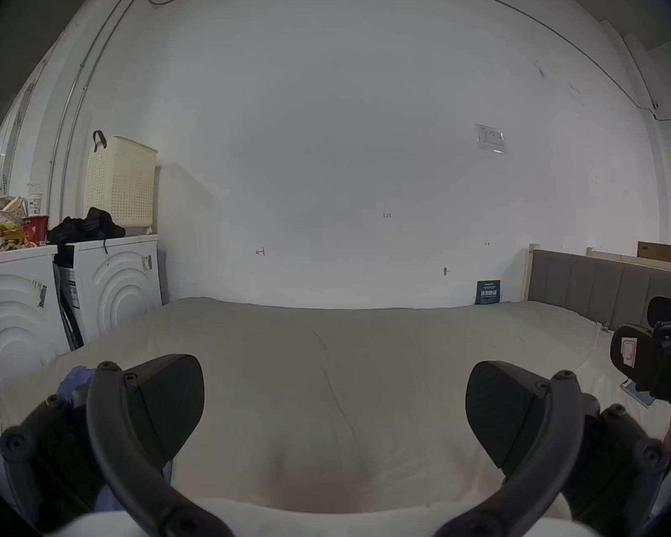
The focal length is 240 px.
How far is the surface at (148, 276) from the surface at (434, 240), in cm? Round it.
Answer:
151 centimeters
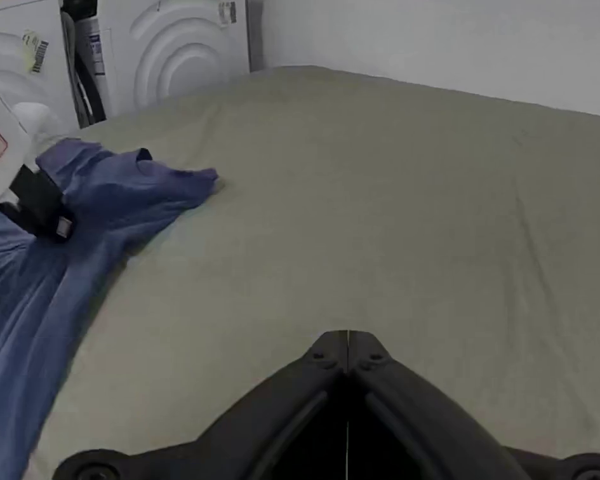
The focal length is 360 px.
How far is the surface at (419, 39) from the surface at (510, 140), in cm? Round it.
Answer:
57 centimeters
